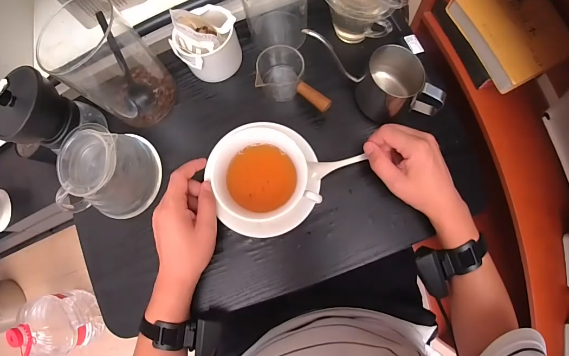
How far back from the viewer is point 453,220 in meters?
0.367

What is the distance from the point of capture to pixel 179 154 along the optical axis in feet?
1.485

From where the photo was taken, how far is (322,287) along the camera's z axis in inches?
20.98

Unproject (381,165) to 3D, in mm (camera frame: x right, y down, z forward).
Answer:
(115, -16, 383)

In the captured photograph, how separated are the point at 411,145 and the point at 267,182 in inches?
6.96

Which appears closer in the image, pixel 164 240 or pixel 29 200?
pixel 164 240

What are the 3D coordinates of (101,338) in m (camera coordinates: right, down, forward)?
(-0.660, 0.588, 0.983)

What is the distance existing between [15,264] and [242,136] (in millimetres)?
1470

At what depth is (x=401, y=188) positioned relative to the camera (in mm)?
380

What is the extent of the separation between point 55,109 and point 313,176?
334 millimetres

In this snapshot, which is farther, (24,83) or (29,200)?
(29,200)

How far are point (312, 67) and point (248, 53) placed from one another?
0.095 metres

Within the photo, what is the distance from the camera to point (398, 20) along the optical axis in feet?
1.541

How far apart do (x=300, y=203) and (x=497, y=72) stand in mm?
394

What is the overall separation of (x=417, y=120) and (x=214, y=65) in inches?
18.39

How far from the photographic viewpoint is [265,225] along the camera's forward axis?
1.335ft

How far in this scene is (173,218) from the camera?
1.166ft

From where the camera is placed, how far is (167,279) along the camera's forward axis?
0.360m

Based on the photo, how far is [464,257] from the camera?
14.14 inches

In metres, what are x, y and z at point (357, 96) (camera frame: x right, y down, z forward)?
(0.101, -0.111, 0.438)
